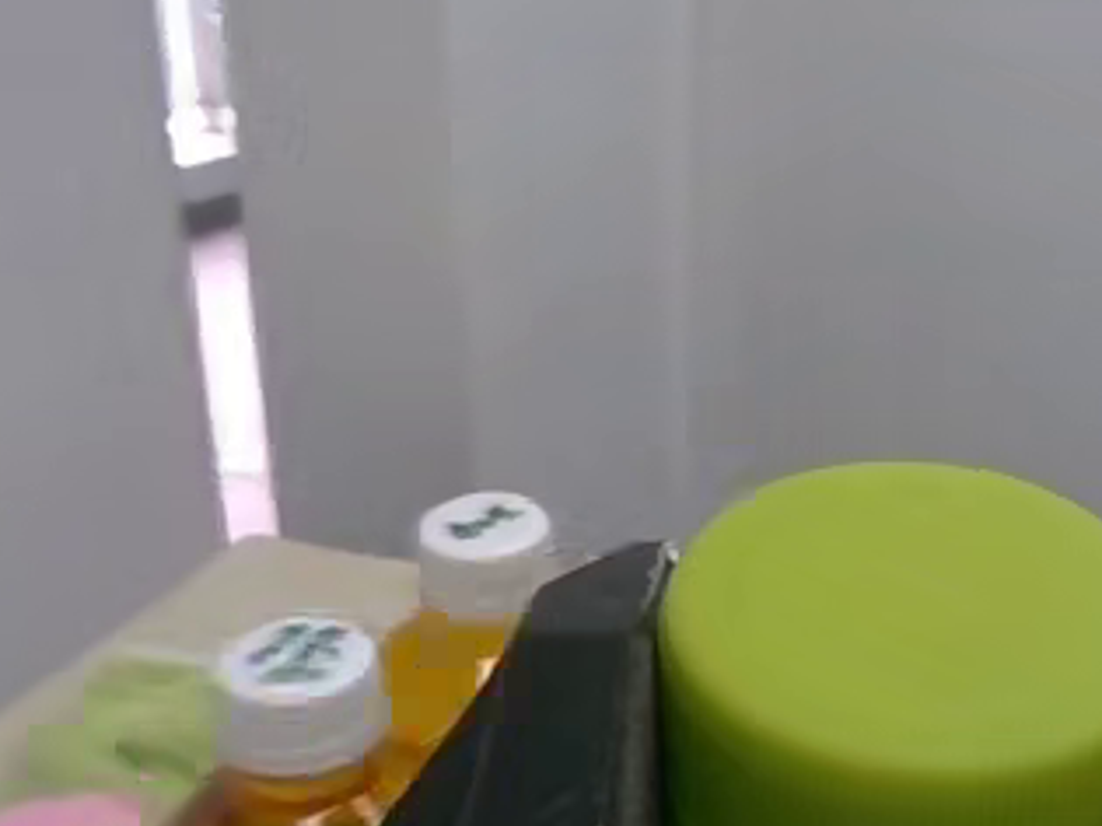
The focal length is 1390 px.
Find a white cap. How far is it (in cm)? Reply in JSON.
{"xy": [302, 687], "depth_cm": 24.8}
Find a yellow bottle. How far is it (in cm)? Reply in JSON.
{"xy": [488, 540], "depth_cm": 29.5}
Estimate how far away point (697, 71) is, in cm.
105.0
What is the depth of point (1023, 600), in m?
0.08
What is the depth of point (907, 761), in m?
0.07
